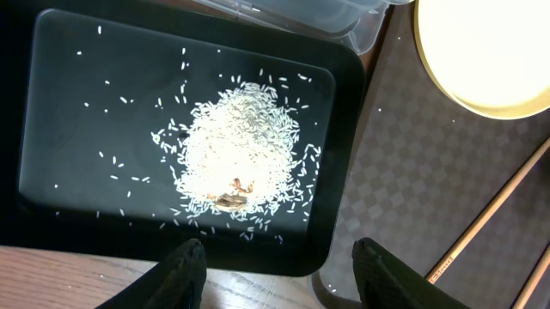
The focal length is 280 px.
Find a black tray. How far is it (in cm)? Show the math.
Pixel: (131, 57)
Endpoints: (6, 116), (349, 153)
Size in the image = sqrt((349 - 6)**2 + (153 - 116)**2) = 345 px
Actual size ~ 27.1 cm
Depth = focal length * actual size / size in the image = 280 * 27.1 / 345 = 22.0 cm
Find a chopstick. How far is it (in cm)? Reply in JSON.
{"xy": [497, 202], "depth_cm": 28.3}
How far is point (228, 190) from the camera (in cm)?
24.6
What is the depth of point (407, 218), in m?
0.272
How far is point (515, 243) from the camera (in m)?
0.292
